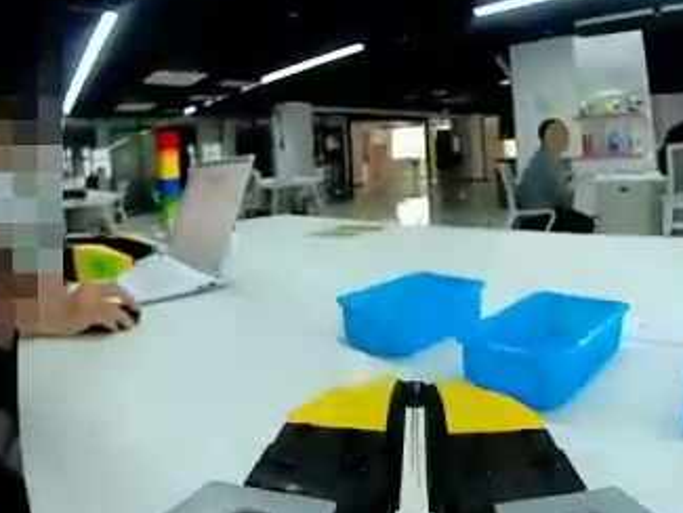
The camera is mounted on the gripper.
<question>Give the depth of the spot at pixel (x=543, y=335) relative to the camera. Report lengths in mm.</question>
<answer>495 mm or so.</answer>
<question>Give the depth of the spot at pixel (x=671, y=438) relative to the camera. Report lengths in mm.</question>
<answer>257 mm or so.</answer>
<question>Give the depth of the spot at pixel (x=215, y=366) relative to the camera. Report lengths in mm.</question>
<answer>505 mm or so.</answer>
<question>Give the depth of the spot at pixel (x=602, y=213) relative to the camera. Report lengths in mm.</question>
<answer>2803 mm or so.</answer>
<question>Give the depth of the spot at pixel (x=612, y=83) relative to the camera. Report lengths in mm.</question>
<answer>3294 mm or so.</answer>
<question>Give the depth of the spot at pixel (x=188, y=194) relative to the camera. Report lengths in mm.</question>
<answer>1086 mm or so.</answer>
